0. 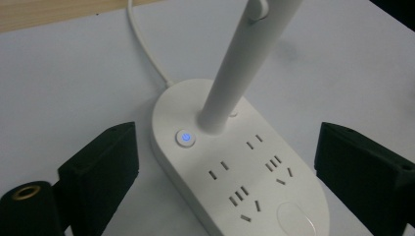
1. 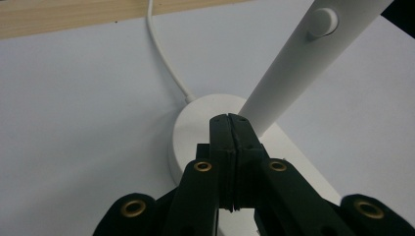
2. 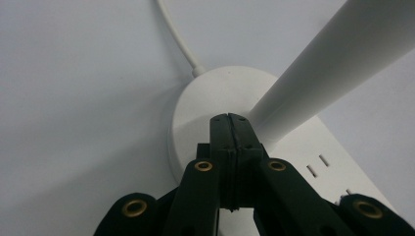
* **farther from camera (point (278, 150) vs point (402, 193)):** point (402, 193)
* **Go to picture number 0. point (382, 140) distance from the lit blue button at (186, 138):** 270 mm
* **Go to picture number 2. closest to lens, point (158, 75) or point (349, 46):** point (349, 46)
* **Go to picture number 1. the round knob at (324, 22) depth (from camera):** 75 mm
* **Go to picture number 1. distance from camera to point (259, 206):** 74 mm
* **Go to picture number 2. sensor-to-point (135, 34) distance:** 176 mm
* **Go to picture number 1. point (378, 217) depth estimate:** 53 mm
